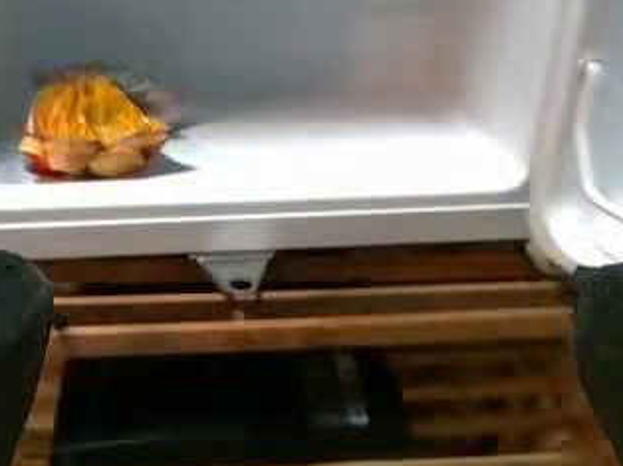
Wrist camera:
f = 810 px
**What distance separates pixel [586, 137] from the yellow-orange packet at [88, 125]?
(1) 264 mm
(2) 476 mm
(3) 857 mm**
1

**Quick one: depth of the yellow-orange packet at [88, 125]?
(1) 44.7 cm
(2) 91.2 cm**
1

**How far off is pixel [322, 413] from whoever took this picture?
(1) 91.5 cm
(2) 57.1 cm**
2

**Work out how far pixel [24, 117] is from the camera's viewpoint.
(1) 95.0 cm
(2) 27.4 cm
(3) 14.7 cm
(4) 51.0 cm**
4

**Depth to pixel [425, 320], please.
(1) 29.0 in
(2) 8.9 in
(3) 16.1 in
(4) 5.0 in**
3

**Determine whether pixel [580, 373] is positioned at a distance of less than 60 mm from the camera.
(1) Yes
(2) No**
2

